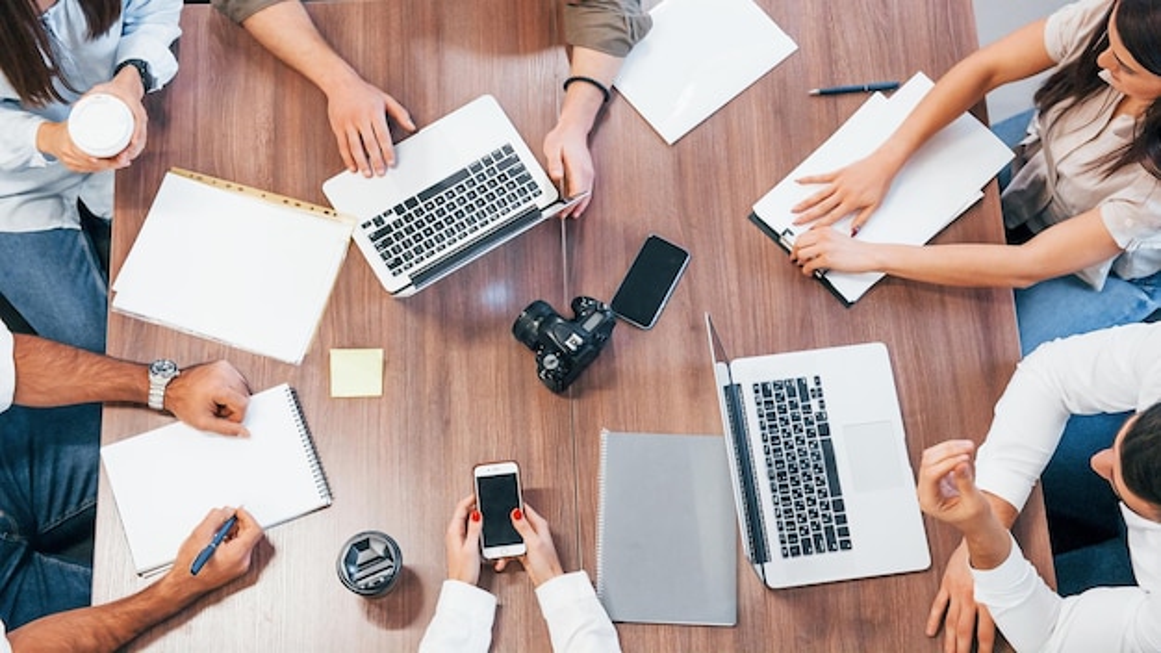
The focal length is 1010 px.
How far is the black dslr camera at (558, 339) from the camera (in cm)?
143.5
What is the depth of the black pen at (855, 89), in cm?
163.4
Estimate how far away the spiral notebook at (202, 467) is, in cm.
144.8
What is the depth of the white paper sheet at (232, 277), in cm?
153.1
